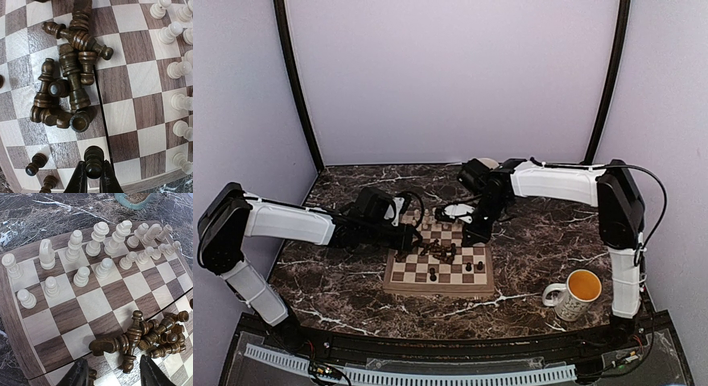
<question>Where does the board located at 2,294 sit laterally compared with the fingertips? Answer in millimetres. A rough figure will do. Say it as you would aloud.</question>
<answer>one hundred nineteen millimetres left</answer>
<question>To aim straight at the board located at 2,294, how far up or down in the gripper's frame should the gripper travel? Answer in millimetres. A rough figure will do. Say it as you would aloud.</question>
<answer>thirty-six millimetres up</answer>
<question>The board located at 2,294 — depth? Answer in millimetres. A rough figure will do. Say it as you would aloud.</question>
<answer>one hundred sixteen millimetres</answer>
